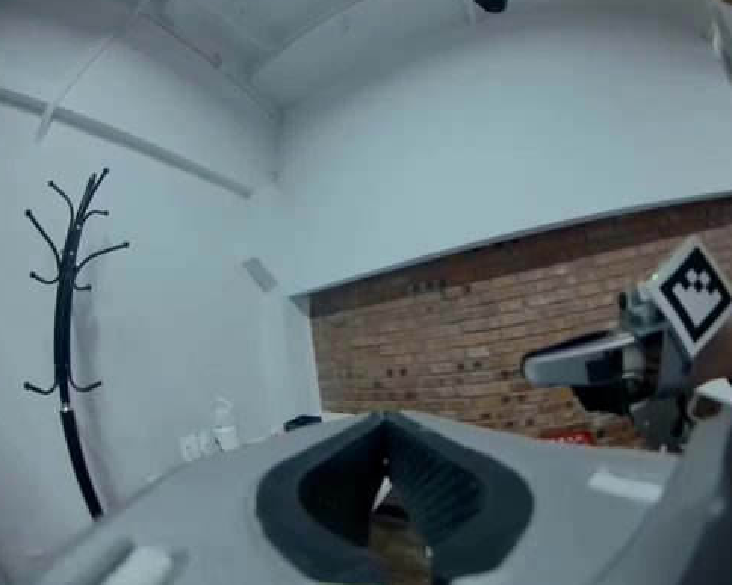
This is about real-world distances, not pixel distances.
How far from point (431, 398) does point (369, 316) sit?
52.1 centimetres

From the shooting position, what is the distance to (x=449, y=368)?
96.9 cm

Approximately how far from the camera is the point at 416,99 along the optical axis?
1.059 meters

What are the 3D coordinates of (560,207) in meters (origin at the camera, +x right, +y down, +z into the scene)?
(0.761, -0.341, 0.698)

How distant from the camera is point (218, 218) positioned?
1171 millimetres

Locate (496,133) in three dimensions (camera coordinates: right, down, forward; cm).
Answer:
(59.7, -74.3, 84.0)

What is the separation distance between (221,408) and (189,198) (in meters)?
1.102

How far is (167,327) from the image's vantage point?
2.717 ft

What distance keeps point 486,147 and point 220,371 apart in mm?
1655

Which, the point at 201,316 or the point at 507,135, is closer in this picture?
the point at 507,135

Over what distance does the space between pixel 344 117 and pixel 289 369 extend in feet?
5.319

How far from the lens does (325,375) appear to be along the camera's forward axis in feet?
4.288

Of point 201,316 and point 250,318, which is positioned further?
point 250,318

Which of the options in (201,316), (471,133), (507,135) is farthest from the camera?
(201,316)

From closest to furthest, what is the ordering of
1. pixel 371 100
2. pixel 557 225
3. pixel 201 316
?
pixel 557 225
pixel 201 316
pixel 371 100

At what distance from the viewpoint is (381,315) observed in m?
1.176

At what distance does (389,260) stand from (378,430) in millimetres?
962

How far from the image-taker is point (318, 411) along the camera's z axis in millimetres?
1285

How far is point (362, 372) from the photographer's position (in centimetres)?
119.0

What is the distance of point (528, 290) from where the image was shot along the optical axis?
842 mm

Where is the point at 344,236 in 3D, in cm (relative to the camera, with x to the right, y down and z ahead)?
(-11.5, -29.3, 116.8)

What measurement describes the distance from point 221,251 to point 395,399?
48.65 inches

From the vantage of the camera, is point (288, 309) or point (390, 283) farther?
point (288, 309)
